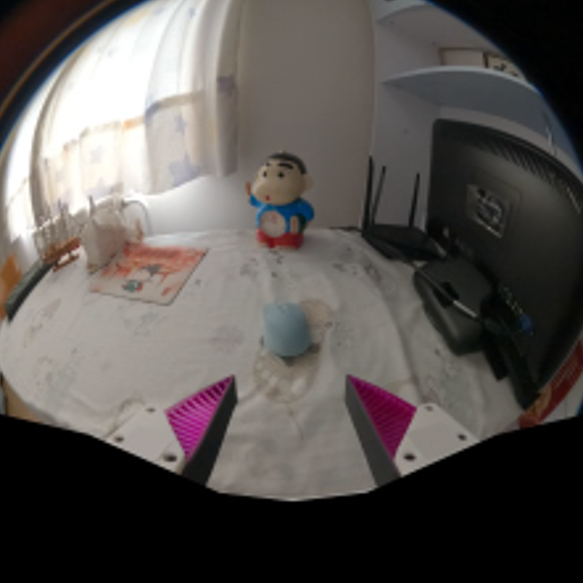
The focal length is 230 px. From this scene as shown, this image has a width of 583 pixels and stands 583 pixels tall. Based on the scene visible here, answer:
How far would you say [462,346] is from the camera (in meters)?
0.282

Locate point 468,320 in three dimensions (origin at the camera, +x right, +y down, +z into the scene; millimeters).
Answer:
(278, 46, 281)

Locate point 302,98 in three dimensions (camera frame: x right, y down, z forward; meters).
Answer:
(0.033, -0.633, 0.555)

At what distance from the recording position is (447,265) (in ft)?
1.192

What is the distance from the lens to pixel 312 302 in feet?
1.290

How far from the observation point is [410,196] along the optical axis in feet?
2.359

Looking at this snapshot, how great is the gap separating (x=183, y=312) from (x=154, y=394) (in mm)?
156

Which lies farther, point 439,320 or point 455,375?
point 439,320

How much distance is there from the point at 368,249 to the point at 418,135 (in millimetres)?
515

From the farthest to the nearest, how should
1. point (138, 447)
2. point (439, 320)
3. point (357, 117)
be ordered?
point (357, 117) → point (439, 320) → point (138, 447)

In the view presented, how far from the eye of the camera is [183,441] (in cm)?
7.2

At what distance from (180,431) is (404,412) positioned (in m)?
0.108

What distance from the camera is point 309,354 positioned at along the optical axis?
31.0 cm

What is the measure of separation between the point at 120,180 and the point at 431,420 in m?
1.052

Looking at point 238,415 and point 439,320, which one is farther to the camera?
point 439,320

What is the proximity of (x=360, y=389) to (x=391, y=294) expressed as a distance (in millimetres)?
334

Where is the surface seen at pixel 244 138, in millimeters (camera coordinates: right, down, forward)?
(-161, -517, 643)

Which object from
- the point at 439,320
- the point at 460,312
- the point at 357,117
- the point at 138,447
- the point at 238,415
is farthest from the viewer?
the point at 357,117

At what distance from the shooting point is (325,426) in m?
0.230

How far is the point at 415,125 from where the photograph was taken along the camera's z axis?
0.554 metres

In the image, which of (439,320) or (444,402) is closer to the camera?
(444,402)

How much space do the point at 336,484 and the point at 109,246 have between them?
26.20 inches

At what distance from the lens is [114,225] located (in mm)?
450
